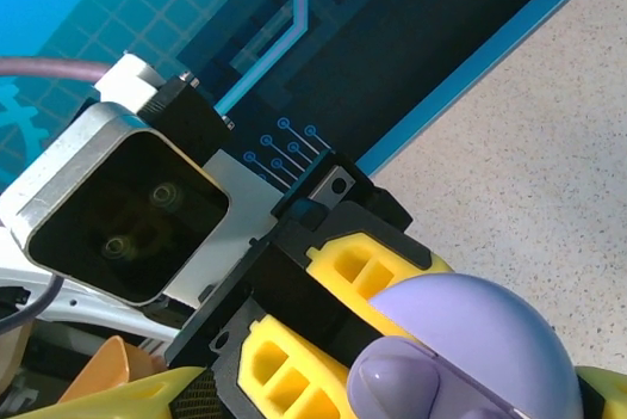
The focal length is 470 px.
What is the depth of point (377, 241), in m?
0.133
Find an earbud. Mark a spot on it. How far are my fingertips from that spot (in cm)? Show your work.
Where the fingertips would meet: at (384, 389), depth ~ 9.3 cm
Earbud: at (403, 384), depth ~ 8.9 cm
Ahead = object depth - fingertip depth = 8.9 - 9.3 = -0.4 cm
Right of the fingertips ~ 0.4 cm
Down from the fingertips ~ -0.2 cm
Straight-line distance = sqrt(ahead**2 + right**2 + down**2) = sqrt((-0.4)**2 + 0.4**2 + (-0.2)**2) = 0.6 cm
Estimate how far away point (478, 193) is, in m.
0.562
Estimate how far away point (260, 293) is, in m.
0.152
